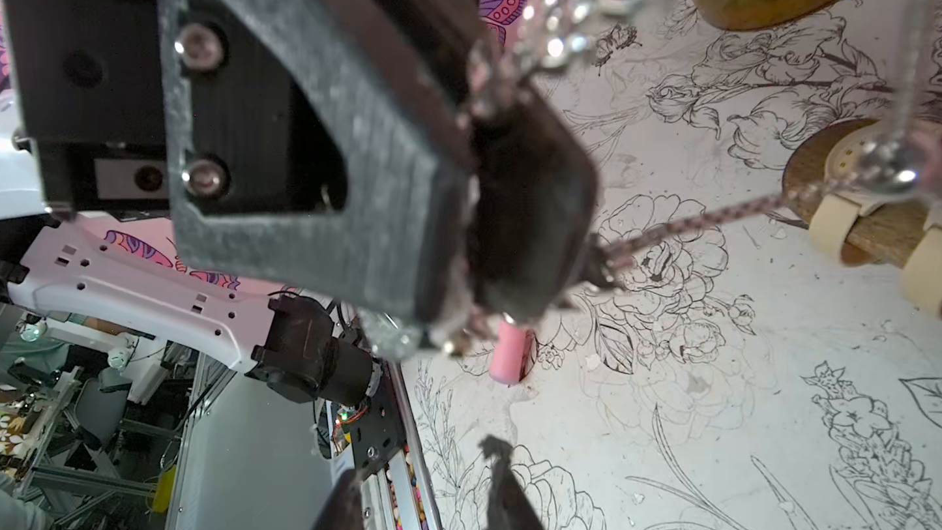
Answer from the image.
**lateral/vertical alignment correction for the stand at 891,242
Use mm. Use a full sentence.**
The end effector points straight at the stand at 891,242 after shifting 190 mm to the right and 8 mm up.

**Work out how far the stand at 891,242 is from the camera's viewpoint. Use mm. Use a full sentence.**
From where the picture was taken, the stand at 891,242 is about 179 mm away.

